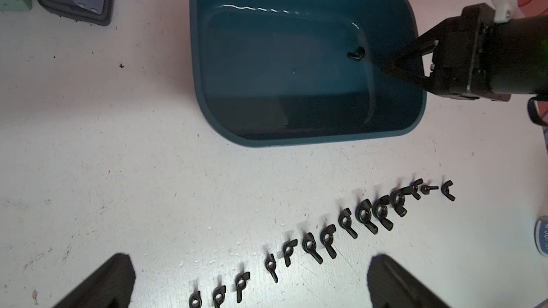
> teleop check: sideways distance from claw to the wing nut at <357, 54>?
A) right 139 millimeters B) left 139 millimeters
A)
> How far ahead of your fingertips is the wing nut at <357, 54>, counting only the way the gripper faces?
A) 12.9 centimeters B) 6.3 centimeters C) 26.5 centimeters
C)
